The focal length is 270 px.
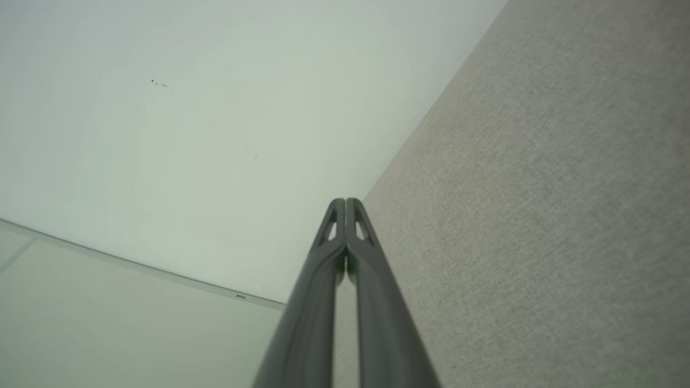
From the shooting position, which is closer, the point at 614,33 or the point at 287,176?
the point at 614,33

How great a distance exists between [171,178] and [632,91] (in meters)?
0.85

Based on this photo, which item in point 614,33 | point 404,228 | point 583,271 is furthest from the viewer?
point 404,228

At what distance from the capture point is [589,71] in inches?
6.84

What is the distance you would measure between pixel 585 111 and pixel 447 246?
0.457ft

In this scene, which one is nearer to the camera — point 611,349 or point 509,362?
point 611,349

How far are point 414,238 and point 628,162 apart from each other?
18.4 centimetres

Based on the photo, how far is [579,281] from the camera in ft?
0.46

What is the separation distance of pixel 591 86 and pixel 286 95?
52.9 centimetres

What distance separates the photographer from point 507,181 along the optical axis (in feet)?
0.67

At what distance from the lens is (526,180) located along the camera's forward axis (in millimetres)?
189

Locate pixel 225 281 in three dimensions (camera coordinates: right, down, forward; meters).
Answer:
(-0.471, 0.358, 1.035)

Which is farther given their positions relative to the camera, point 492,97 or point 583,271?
point 492,97

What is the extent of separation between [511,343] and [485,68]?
274 millimetres

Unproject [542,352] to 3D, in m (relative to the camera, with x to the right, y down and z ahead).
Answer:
(0.112, 0.092, 0.144)

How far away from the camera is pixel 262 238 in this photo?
2.864 ft

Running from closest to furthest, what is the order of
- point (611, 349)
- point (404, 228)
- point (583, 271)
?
point (611, 349) < point (583, 271) < point (404, 228)

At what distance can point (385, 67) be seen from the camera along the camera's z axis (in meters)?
0.54

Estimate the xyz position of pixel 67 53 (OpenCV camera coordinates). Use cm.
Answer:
(-55.6, -27.6, 49.5)

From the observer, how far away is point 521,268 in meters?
0.17

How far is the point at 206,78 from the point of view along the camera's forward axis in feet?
1.87

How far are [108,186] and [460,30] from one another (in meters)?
0.94

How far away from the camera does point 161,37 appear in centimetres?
52.0
